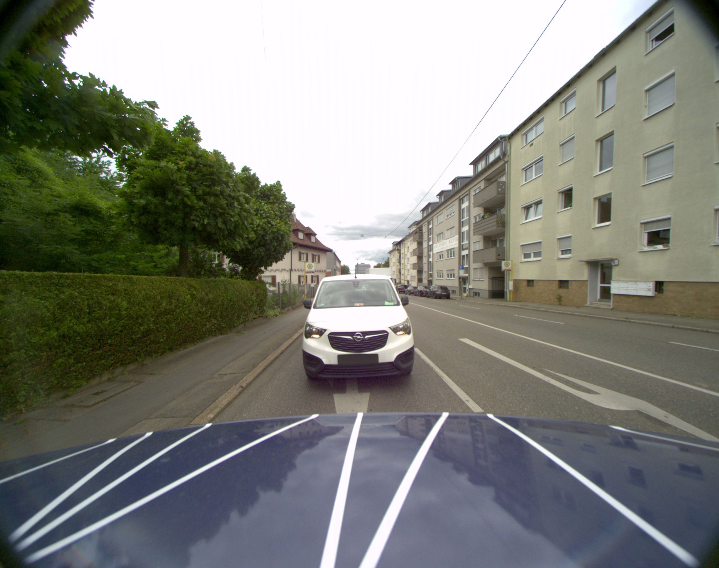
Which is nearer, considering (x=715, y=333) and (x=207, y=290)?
(x=207, y=290)

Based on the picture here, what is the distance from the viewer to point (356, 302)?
6.00 metres

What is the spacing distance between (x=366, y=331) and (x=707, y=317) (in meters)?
13.8

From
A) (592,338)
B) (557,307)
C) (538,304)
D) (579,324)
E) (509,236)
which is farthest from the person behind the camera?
(509,236)

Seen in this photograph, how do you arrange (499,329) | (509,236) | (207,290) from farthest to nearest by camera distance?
(509,236), (499,329), (207,290)

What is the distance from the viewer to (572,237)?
14934 mm

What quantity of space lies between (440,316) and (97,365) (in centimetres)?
1148

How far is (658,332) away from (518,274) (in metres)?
12.0

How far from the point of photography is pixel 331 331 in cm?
373

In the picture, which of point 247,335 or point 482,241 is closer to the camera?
point 247,335

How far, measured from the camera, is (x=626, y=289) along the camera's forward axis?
1191cm

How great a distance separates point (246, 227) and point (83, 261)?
19.2 ft

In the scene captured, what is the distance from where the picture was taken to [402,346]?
3716 millimetres

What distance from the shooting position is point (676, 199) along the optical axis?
10097mm

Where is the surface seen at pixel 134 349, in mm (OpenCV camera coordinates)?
(-3831, 1063, 4282)

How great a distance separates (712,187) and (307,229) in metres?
32.7

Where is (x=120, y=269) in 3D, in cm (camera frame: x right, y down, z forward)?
(-877, -63, 922)

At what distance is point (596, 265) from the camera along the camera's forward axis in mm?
13727

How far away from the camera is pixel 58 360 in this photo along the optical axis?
3157 millimetres

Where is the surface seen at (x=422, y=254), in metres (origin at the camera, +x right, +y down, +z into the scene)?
(11.47, -6.02, 47.29)

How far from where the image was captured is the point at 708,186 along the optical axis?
9188 mm

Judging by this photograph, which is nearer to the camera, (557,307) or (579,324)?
(579,324)

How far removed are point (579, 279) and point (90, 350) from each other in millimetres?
19705
